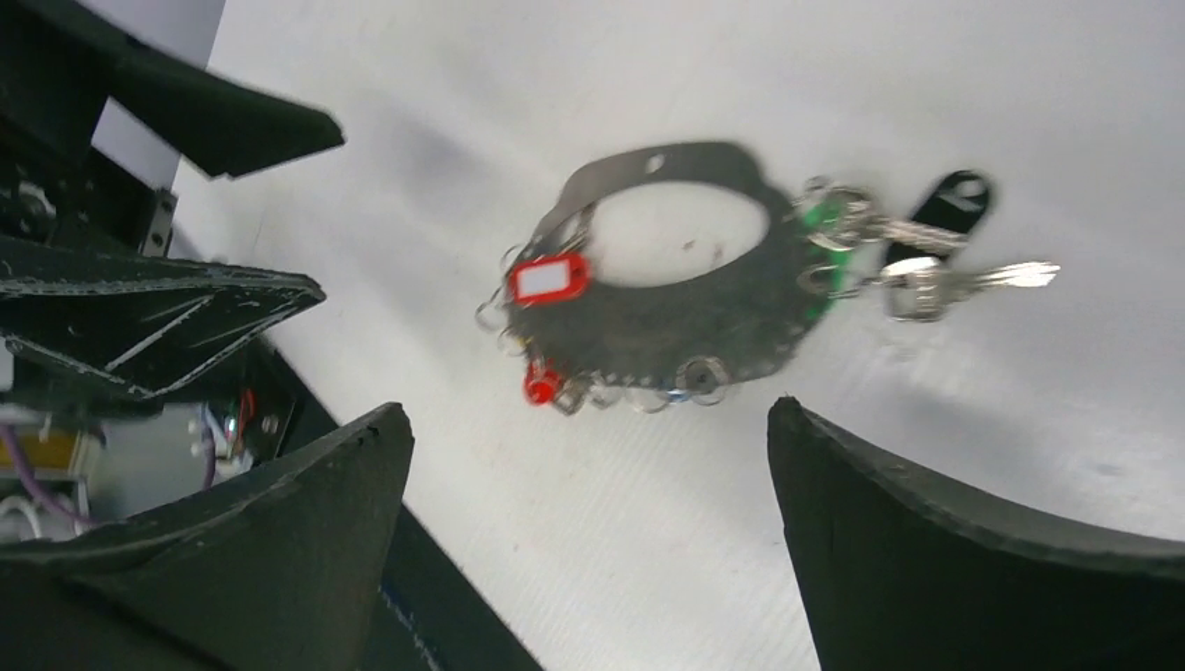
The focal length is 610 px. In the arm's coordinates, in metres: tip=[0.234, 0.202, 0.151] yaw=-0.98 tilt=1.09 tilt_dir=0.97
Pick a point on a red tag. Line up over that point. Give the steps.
Red tag: pixel (549, 280)
Where the gripper would land: (777, 404)
Error right in the image ~ -0.115 m
Error up in the image ~ 0.065 m
Image right, in the arm's axes = (cos(yaw), sin(yaw)) = (cos(-0.98), sin(-0.98)) = (0.557, -0.830)
Image up, in the arm's axes = (-sin(yaw), cos(yaw)) = (0.830, 0.557)
Move = error right * image right + error up * image up = -0.115 * (0.557, -0.830) + 0.065 * (0.830, 0.557) = (-0.010, 0.132) m
Target = tip + move = (0.234, 0.202) + (-0.010, 0.132) = (0.224, 0.334) m
Length of the move = sqrt((-0.010)**2 + 0.132**2) = 0.132 m
Lined up before the move (within 0.02 m)? 0.132 >= 0.02, so no
